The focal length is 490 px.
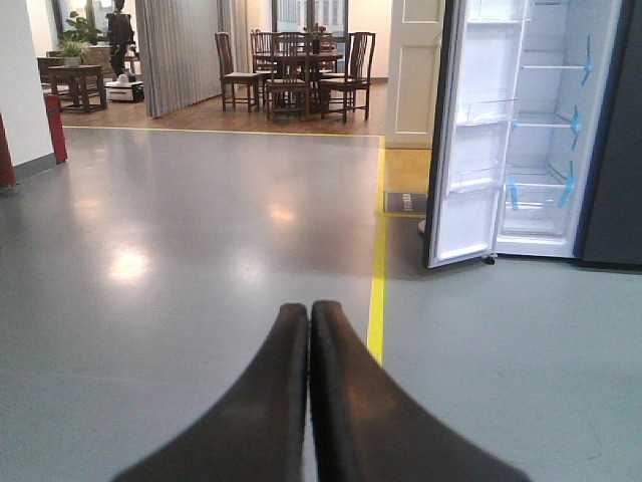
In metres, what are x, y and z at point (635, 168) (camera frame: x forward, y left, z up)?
(2.014, -1.318, 0.209)

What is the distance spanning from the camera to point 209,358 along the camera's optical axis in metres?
1.608

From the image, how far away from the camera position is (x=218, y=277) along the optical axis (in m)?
2.135

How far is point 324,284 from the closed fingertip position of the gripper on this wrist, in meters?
1.963

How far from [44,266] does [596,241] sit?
2428 mm

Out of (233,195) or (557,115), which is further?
(233,195)

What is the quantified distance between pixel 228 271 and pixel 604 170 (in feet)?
5.342

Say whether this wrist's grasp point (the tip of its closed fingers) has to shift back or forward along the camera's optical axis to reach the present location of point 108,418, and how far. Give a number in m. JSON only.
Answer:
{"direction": "forward", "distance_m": 1.245}

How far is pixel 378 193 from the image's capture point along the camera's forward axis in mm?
3249

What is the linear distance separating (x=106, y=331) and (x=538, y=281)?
1705 millimetres

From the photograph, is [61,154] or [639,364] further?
[61,154]

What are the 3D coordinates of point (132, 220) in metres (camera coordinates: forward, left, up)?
(2.801, 0.994, -0.003)

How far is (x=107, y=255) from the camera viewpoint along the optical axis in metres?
2.356

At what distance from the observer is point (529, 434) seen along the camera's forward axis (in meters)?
1.298

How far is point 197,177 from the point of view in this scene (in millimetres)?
3660

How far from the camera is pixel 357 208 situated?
116.90 inches

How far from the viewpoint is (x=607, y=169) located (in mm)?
2032

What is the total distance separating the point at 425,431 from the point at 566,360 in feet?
5.789

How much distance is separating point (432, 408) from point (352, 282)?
2.502ft

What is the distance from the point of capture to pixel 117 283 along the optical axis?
2099mm

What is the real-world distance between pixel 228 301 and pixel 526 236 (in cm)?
138.8

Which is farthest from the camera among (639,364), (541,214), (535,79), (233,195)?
(233,195)

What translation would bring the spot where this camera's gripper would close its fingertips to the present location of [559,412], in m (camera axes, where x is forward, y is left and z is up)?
(1.249, -0.686, -0.498)

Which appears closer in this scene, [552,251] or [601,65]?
[601,65]

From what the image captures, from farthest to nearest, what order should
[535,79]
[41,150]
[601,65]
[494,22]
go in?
[41,150]
[535,79]
[601,65]
[494,22]

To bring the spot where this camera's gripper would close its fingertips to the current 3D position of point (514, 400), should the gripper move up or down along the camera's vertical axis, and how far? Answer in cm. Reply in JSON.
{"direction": "down", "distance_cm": 48.1}

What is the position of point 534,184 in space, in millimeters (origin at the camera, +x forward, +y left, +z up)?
(2213, -999, 158)
